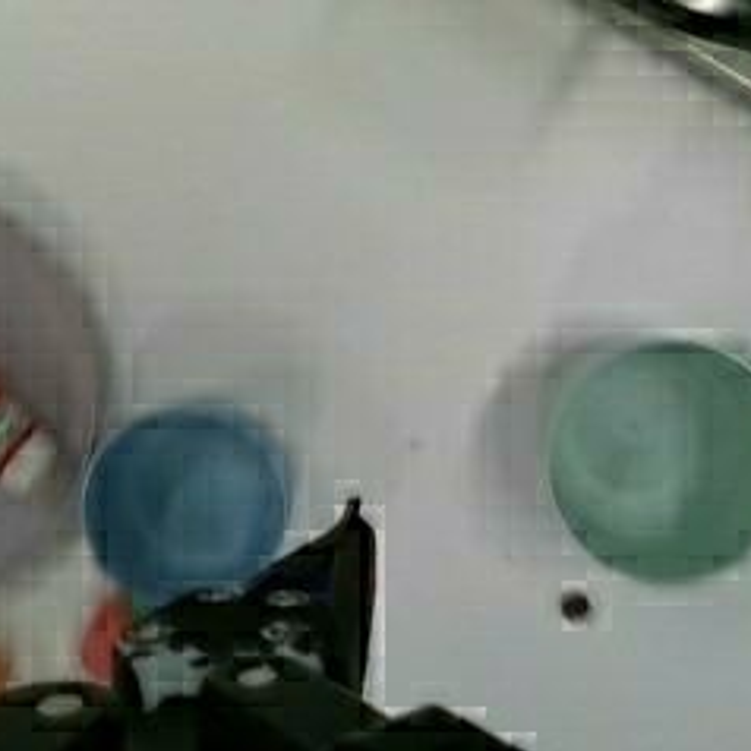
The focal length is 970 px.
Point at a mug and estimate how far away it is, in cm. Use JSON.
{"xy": [670, 437], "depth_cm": 49.6}
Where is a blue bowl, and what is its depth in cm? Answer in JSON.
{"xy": [187, 496], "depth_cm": 49.6}
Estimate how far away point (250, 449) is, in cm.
49.4
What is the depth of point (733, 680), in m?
0.498
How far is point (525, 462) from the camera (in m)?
0.505
